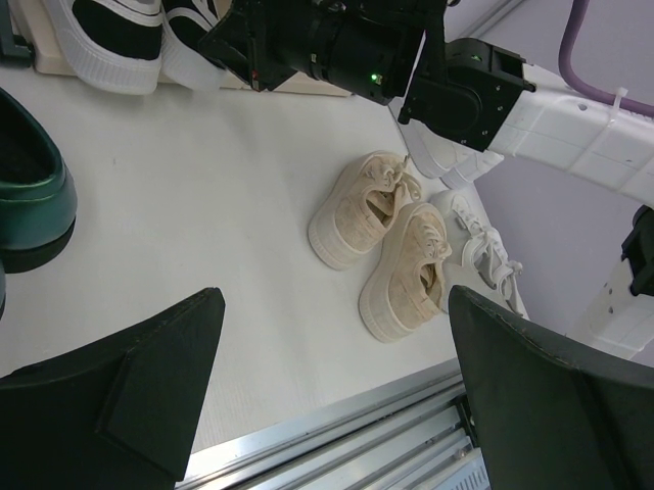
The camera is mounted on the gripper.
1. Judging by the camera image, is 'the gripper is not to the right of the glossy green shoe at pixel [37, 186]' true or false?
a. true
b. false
b
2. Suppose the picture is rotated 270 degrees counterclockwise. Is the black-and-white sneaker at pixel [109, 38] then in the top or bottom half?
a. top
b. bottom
a
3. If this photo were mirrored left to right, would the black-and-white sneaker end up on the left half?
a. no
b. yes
a
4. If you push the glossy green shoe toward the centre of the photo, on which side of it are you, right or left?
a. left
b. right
a
